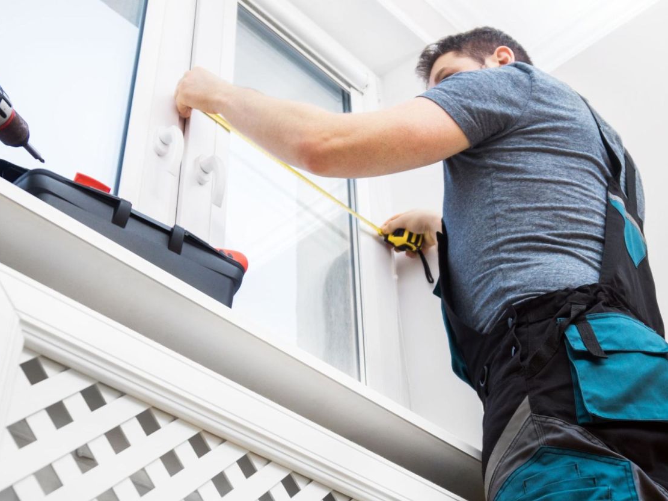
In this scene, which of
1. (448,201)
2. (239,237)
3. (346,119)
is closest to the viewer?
(346,119)

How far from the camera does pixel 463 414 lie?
1585mm

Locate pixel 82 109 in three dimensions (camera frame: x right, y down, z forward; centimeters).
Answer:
(-48, -27, 133)

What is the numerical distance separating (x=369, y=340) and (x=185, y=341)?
2.79ft

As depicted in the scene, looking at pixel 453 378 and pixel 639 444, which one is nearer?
pixel 639 444

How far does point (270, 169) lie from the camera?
1.73 metres

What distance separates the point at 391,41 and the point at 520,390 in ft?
4.97

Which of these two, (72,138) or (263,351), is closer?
(263,351)

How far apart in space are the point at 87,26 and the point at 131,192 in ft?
1.32

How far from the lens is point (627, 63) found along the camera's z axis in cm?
188

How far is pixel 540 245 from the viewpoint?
1046 millimetres

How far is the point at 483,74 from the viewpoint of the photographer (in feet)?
3.62

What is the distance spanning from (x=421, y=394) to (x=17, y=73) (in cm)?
110

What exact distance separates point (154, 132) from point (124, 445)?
0.71m

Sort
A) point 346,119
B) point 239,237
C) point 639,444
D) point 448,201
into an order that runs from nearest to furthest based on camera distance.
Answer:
point 639,444, point 346,119, point 448,201, point 239,237

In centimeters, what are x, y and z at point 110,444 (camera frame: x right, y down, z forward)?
(-26, 22, 81)

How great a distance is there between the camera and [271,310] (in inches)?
59.5

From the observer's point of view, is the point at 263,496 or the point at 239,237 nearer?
the point at 263,496

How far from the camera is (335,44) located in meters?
2.17

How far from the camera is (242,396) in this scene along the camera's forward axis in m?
0.86

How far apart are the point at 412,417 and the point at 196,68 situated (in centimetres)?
77

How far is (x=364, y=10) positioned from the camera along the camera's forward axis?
2.12m

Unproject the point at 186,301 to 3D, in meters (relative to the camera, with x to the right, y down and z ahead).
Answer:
(-0.18, 0.06, 0.84)
